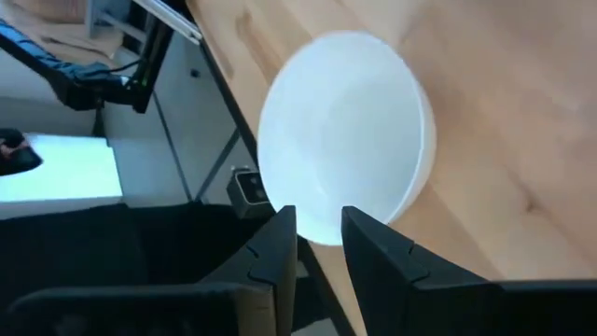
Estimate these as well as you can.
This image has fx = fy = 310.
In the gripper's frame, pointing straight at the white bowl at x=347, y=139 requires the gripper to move down.
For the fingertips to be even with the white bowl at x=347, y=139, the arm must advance 18.0 cm.
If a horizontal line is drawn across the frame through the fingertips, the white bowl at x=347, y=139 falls above it.
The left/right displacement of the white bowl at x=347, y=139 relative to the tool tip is 3.6 cm to the right.
